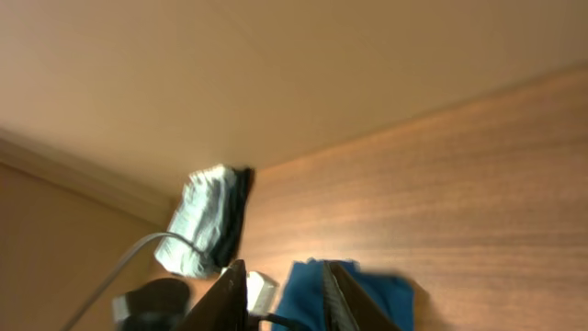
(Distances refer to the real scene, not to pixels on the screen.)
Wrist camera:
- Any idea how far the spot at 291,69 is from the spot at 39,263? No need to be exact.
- Around 37 inches.
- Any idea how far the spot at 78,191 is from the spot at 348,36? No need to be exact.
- Around 38 inches.
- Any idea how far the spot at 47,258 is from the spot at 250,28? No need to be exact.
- Around 36 inches.
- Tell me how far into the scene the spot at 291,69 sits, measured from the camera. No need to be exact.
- Around 18 inches.
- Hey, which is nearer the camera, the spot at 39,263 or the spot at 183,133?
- The spot at 183,133.
